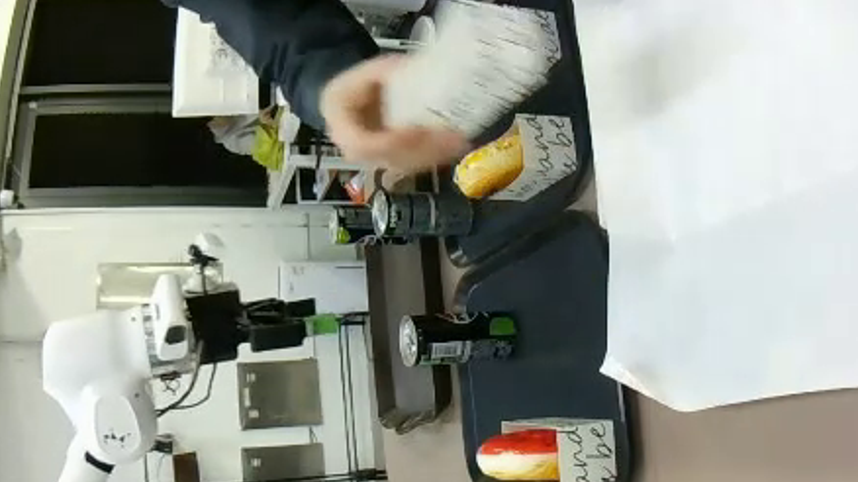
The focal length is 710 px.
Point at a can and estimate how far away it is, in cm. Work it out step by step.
Pixel: (478, 336)
Edge pixels: (400, 341), (515, 337)
Size in the image = √((515 − 400)² + (341 − 337)²) = 115 px
Actual size ≈ 11.1 cm
Distance = focal length × actual size ÷ size in the image = 710 × 11.1 ÷ 115 = 68.5 cm
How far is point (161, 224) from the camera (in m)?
3.733
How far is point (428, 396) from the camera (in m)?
0.890
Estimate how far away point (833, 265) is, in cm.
32.7
